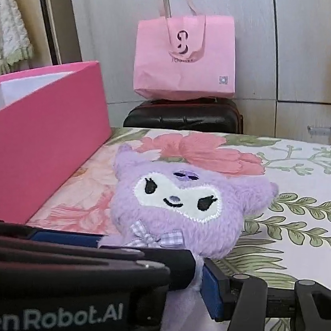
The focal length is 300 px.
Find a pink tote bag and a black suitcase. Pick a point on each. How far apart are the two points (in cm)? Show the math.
Pink tote bag: pixel (183, 62), depth ≈ 83.3 cm
Black suitcase: pixel (183, 118), depth ≈ 84.7 cm
Gap across the image ≈ 17.7 cm
Depth gap = 84.7 − 83.3 = 1.4 cm
Total distance = √(gap across the image² + depth gap²) = √(17.7² + 1.4²) = 17.8 cm
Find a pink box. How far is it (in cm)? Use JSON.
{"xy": [7, 162], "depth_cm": 23.7}
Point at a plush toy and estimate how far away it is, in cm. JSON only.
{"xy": [179, 206], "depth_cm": 14.4}
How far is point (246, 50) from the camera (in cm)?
87.7
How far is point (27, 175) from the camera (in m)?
0.264
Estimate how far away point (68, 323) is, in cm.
6.3
